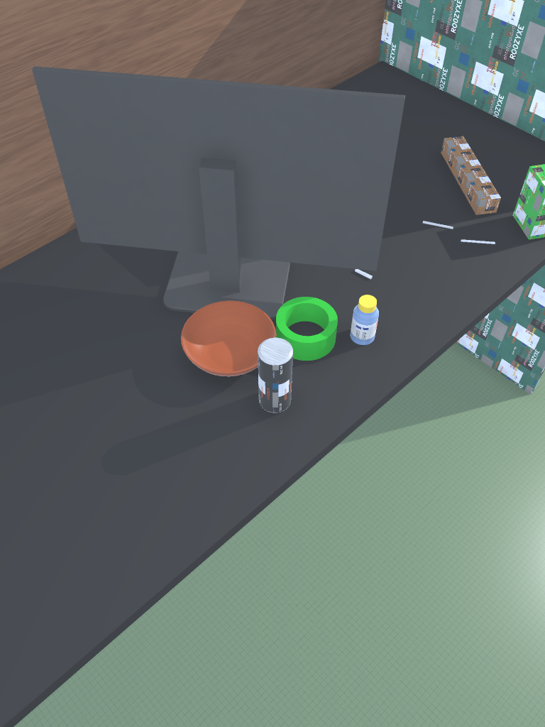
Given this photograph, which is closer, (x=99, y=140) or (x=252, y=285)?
(x=99, y=140)

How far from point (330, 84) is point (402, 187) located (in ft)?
1.41

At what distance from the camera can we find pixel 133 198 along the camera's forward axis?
3.882ft

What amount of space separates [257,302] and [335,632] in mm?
872

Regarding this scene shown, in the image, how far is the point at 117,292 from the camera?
51.27 inches

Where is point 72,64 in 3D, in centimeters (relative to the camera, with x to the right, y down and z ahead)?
(-34.8, -51.9, 121.2)

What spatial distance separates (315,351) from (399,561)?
835 mm

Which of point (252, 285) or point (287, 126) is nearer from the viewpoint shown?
point (287, 126)

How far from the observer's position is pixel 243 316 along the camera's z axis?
4.048 ft

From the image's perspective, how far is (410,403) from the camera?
6.840ft

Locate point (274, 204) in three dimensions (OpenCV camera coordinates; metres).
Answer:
(0.004, -0.262, 1.152)

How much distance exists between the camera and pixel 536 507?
187.7 cm

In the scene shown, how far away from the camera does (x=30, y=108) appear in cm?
120.4

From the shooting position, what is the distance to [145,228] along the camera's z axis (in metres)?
1.23

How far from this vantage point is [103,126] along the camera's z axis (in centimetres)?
107.9

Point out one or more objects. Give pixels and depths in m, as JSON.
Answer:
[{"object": "box", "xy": [470, 175], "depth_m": 1.458}, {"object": "monitor", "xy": [224, 175], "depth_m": 1.087}]

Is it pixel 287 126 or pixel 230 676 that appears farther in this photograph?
pixel 230 676

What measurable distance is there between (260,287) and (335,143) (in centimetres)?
33.6
